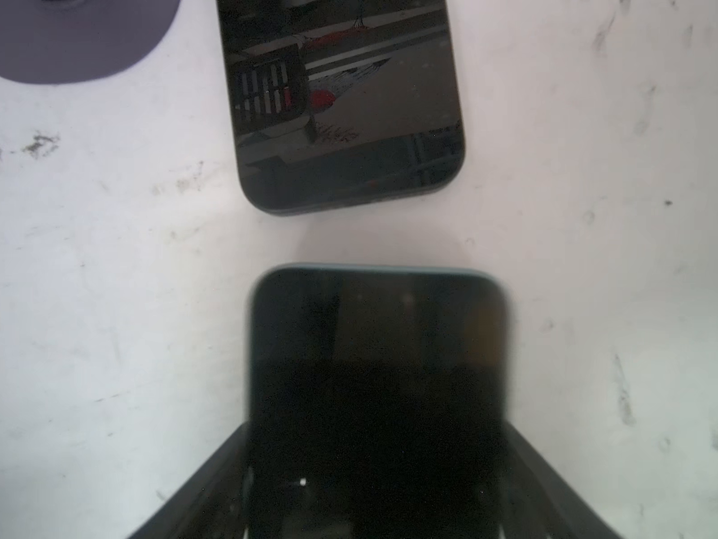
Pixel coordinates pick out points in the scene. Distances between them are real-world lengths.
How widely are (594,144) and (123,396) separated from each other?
17.4 cm

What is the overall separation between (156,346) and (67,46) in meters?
0.099

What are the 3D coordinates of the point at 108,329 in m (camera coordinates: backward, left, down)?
(-0.105, 0.082, 0.019)

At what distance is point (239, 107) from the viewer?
0.100m

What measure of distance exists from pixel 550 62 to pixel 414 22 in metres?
0.048

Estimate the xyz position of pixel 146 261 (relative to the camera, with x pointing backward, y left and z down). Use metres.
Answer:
(-0.105, 0.070, -0.003)

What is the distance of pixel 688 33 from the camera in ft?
0.311

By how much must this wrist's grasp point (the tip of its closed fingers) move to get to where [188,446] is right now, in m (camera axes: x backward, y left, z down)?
(-0.008, 0.060, 0.004)

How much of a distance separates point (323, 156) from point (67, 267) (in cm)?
9.2

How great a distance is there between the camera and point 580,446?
3.67 inches

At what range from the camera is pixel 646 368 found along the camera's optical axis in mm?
92

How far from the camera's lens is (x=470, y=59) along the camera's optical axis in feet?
0.325

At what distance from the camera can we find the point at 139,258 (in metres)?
0.105

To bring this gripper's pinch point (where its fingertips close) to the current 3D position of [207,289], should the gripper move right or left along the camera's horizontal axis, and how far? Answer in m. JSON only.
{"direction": "left", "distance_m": 0.054}

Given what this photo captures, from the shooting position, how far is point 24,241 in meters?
0.107

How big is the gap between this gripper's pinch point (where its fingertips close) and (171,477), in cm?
6.7

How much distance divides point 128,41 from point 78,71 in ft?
0.064

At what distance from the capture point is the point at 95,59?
0.107 m

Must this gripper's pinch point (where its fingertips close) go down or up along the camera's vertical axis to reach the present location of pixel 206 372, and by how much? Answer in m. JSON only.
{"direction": "up", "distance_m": 0.018}

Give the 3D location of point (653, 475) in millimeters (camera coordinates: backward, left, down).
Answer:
(-92, -94, 61)

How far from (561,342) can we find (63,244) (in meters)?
0.167

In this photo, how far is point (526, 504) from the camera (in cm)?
7.1
